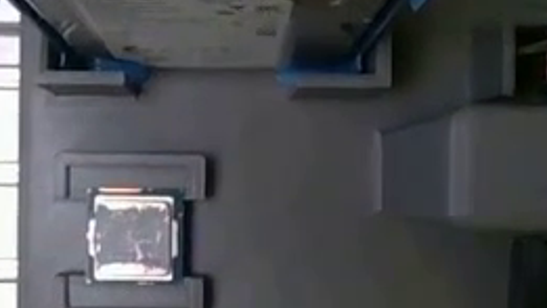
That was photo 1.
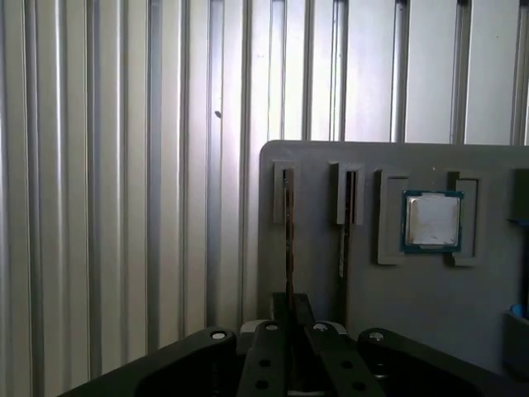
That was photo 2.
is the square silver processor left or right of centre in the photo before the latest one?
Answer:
left
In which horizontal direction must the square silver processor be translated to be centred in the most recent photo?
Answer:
left
